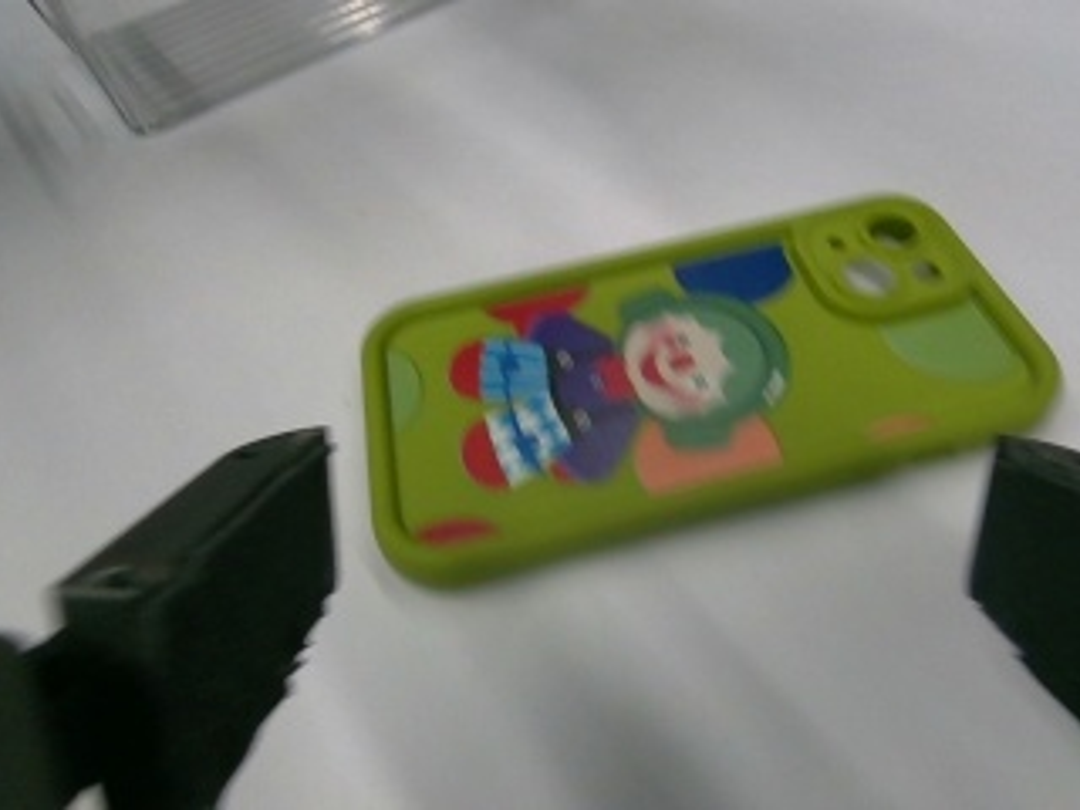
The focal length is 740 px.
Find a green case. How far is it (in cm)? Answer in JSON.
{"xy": [646, 389], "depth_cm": 16.5}
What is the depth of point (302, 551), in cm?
8.3
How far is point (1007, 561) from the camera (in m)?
0.09
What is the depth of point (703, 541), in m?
0.15
